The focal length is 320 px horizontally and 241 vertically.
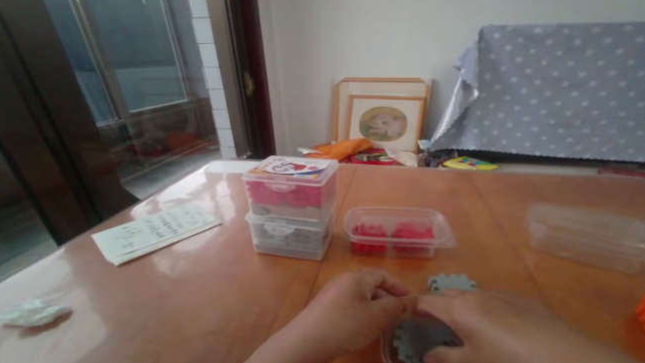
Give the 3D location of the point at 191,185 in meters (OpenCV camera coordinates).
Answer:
(-0.331, 0.009, 0.829)

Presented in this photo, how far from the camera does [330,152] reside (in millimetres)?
1561

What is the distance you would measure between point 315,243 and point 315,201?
94 mm

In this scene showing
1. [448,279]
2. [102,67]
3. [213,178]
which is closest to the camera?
[448,279]

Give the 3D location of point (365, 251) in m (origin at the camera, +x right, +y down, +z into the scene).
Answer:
(0.068, 0.141, 0.508)

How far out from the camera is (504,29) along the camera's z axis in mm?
1099

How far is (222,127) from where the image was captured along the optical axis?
5.419 feet

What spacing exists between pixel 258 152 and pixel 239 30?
749mm

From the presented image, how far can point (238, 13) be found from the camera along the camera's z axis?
1238mm

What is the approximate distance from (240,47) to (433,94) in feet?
3.120

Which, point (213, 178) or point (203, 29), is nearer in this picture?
point (213, 178)

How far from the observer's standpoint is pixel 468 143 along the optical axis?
4.622 ft

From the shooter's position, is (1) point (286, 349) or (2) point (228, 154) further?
(2) point (228, 154)

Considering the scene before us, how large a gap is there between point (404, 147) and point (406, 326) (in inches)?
50.47

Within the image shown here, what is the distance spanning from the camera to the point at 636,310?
1.327 feet

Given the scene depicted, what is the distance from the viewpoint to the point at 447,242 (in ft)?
1.594

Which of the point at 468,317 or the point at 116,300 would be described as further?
the point at 116,300

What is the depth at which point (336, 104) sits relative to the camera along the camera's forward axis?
168.4 centimetres

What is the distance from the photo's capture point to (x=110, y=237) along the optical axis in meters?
0.593

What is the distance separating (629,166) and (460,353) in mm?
1876

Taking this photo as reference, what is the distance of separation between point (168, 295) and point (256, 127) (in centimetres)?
124.8

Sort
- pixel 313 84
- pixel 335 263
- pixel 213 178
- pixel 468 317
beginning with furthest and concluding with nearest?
pixel 313 84
pixel 213 178
pixel 335 263
pixel 468 317

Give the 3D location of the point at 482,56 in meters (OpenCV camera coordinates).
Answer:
(0.624, -0.648, 1.152)
